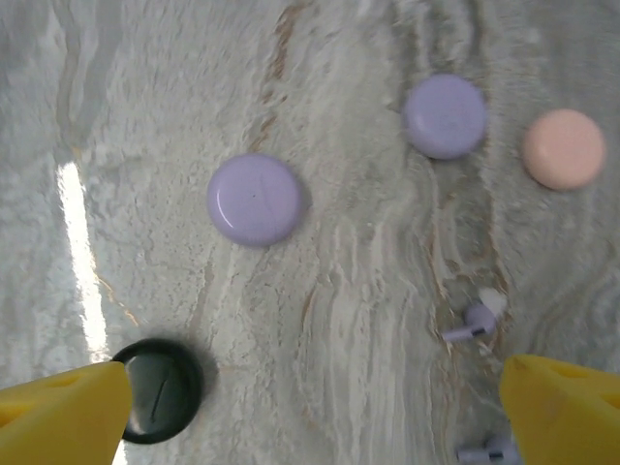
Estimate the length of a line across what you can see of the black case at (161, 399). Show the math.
True span ≈ 4.7 cm
Opposite edges: (153, 339), (167, 439)
Apparent span = sqrt((167 - 153)^2 + (439 - 339)^2) = 101 px
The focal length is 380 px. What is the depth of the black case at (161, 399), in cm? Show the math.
Depth = focal length * true span / apparent span = 380 * 4.7 / 101 = 17.7 cm
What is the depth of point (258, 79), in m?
0.220
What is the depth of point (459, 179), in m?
0.232
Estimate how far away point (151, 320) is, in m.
0.199
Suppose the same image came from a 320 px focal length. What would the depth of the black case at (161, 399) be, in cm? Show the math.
Depth = focal length * true span / apparent span = 320 * 4.7 / 101 = 14.9 cm
